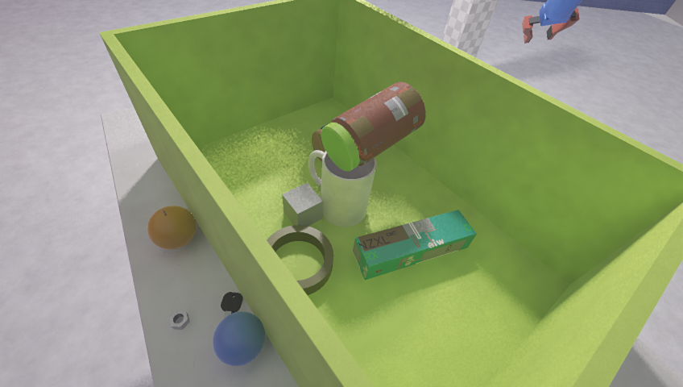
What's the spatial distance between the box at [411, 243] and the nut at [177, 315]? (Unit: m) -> 0.316 meters
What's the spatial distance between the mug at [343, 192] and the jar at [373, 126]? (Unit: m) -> 0.100 meters
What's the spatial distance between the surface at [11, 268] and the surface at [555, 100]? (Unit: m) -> 1.563 meters
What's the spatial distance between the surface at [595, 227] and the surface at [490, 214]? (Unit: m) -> 0.146 meters
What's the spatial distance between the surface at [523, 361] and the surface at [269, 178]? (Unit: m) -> 0.438 meters
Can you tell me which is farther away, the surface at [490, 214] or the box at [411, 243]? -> the surface at [490, 214]
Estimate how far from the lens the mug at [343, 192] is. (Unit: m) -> 0.455 meters
